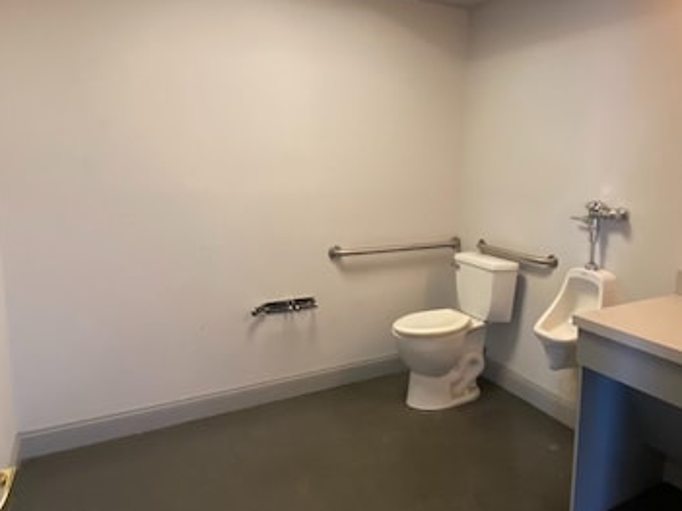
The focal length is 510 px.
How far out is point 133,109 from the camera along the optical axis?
8.04 ft

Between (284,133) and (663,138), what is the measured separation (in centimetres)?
182

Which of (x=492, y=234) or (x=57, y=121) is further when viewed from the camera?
(x=492, y=234)

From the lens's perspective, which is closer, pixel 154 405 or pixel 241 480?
pixel 241 480

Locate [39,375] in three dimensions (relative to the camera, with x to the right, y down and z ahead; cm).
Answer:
(-131, 52, 250)

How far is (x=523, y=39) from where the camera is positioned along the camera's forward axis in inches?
105

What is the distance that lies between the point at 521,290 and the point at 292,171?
1448 mm

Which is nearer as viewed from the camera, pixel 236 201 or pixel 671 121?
pixel 671 121

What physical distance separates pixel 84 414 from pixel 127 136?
4.29 feet

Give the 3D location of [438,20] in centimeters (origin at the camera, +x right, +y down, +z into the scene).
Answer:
(61, -144, 301)

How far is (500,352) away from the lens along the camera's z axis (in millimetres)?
3062

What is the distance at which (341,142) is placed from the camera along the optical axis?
9.52 feet

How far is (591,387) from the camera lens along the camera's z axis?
6.03ft

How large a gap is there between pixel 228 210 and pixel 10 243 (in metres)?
0.91

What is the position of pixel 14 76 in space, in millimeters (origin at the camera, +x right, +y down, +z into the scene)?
(-1323, -747, 2258)

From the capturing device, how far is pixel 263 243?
282 cm

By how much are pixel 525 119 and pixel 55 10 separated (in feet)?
7.45

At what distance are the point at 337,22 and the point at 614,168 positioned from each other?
1641 millimetres

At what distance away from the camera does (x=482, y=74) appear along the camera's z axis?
2994 mm

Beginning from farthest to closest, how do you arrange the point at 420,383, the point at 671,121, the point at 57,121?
the point at 420,383, the point at 57,121, the point at 671,121

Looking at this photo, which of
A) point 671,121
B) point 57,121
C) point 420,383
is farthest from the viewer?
point 420,383

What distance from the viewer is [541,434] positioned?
253 cm

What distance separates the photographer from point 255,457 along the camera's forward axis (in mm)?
2475
